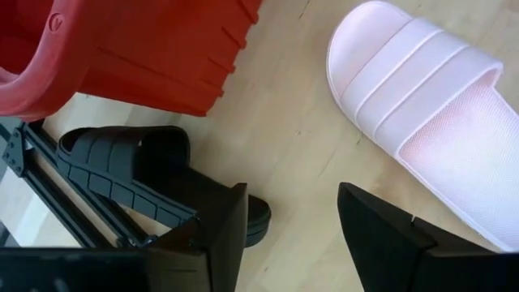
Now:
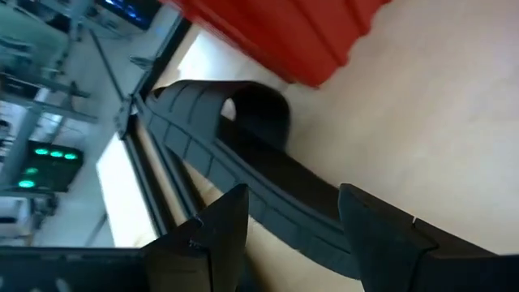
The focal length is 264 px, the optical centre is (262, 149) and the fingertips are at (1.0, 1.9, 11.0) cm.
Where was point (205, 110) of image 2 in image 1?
[120, 159]
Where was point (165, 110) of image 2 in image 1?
[82, 162]
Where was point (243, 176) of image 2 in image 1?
[162, 204]
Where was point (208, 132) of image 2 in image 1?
[126, 176]
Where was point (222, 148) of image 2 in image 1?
[139, 185]
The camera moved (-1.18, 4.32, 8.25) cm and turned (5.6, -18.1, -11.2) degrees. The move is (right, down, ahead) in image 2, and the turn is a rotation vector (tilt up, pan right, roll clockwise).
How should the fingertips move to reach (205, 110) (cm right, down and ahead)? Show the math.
In image 1: (120, 159)
Lens distortion: small
Corrected for the turn = (120, 159) rotated by (-5.6, 18.1, 11.2) degrees = (212, 165)
Disparity in y = 165 - 110 = 55 px
Pixels from centre = 165 - 149 = 16 px
Depth = (focal length · move down - pixels from centre · move ahead) / disparity = (264 · 4.32 - 16 · 8.25) / 55 = (1140.48 - 132) / 55 = 1008.48 / 55 = 18.3 cm
Right of the camera = (x - centre x) · depth / focal length = (205 - 262) · 18.3 / 264 = -4.0 cm
Down from the camera = (y - centre y) · depth / focal length = (110 - 149) · 18.3 / 264 = -2.7 cm
Offset = (right, down, depth) - fingertips = (-4.0, -2.7, 18.3) - (1.0, 1.9, 11.0) = (-5.0, -4.6, 7.3) cm
Between the fingers? no
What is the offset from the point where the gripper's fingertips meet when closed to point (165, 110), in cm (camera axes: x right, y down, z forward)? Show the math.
In image 1: (82, 162)
Lens distortion: small
Corrected for the turn = (82, 162) rotated by (-5.6, 18.1, 11.2) degrees = (183, 161)
Disparity in y = 161 - 110 = 51 px
Pixels from centre = 161 - 149 = 12 px
Depth = (focal length · move down - pixels from centre · move ahead) / disparity = (264 · 4.32 - 12 · 8.25) / 51 = (1140.48 - 99) / 51 = 1041.48 / 51 = 20.4 cm
Right of the camera = (x - centre x) · depth / focal length = (165 - 262) · 20.4 / 264 = -7.5 cm
Down from the camera = (y - centre y) · depth / focal length = (110 - 149) · 20.4 / 264 = -3.0 cm
Offset = (right, down, depth) - fingertips = (-7.5, -3.0, 20.4) - (1.0, 1.9, 11.0) = (-8.5, -4.9, 9.4) cm
Between the fingers? no
